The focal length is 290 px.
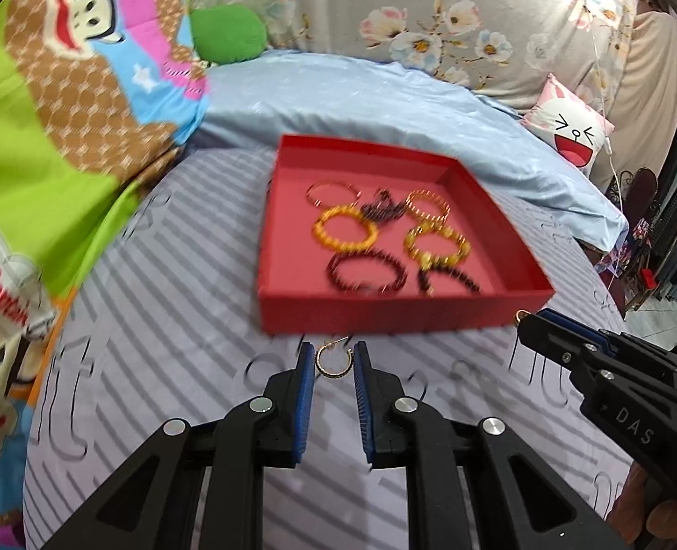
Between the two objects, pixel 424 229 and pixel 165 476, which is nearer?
pixel 165 476

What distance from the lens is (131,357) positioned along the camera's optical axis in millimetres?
159

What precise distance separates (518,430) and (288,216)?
11.31 inches

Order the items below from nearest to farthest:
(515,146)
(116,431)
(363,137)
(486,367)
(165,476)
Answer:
(165,476) → (116,431) → (486,367) → (363,137) → (515,146)

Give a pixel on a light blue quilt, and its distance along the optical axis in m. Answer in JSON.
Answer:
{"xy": [379, 98], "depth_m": 0.571}

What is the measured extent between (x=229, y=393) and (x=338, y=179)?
10.91 inches

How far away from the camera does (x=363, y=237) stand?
0.915 feet

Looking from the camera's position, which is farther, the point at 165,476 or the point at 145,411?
the point at 145,411

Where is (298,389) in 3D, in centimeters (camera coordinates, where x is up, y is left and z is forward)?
(-3.6, 1.2, 8.4)

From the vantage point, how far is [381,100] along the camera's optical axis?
56.2 cm

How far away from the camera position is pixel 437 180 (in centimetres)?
38.1

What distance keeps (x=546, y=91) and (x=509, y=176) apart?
0.893 meters

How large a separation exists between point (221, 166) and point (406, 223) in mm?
247

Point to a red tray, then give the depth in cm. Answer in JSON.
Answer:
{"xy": [379, 315], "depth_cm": 18.6}

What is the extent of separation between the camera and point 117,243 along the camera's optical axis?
223mm

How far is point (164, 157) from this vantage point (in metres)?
0.333

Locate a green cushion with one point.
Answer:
(227, 35)

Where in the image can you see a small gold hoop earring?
(329, 364)

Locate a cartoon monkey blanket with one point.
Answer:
(52, 112)

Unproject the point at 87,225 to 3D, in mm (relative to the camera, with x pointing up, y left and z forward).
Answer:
(54, 268, 217)

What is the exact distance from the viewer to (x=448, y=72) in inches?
38.05

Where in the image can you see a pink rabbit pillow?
(569,131)

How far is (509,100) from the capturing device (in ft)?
3.169
